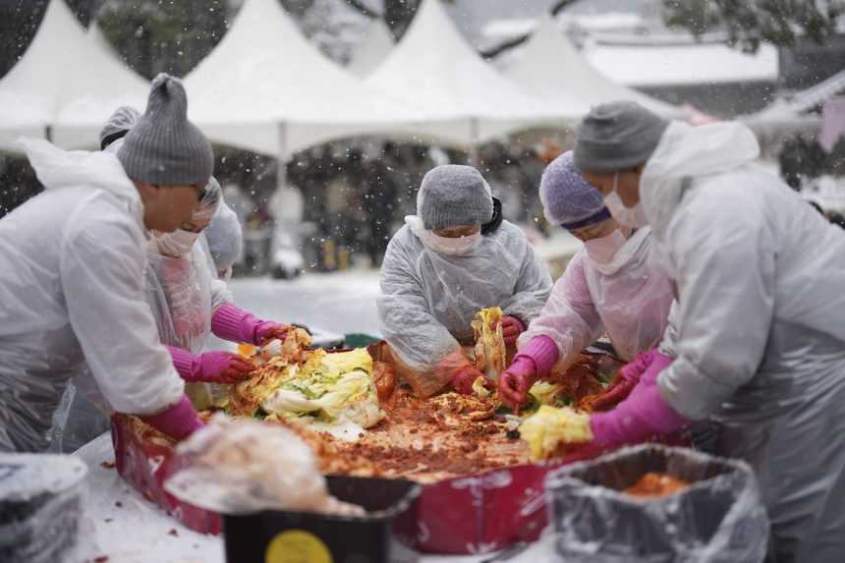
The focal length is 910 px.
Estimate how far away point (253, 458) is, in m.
1.70
